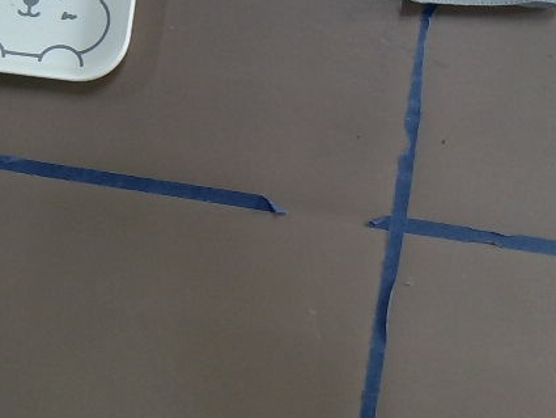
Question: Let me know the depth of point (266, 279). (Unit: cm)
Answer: 40.1 centimeters

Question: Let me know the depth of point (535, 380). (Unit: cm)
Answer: 39.9 centimeters

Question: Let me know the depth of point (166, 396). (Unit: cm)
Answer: 40.3 centimeters

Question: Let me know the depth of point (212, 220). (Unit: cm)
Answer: 40.1 centimeters

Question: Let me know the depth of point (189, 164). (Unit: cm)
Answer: 40.1 centimeters

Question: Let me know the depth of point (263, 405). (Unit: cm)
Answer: 40.2 centimeters

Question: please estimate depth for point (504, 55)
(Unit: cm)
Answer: 39.6 centimeters

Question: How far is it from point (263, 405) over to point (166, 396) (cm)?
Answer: 6.4 centimeters

